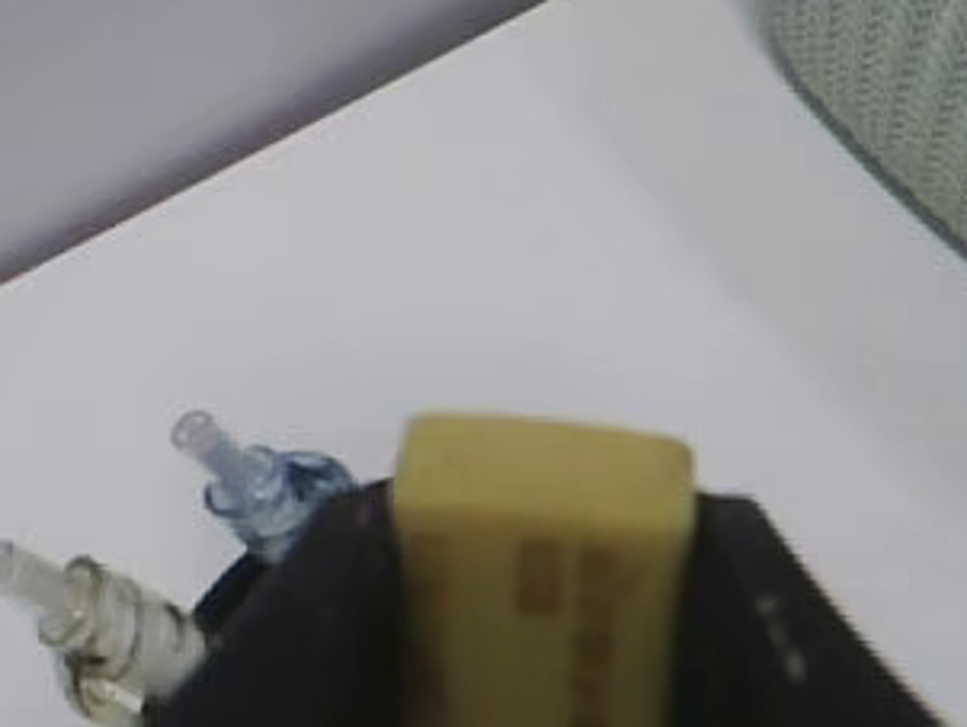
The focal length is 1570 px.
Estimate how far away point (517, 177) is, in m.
0.363
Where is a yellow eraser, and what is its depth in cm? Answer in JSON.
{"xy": [545, 533], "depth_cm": 10.5}
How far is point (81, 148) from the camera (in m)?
0.349
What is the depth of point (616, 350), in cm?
33.9
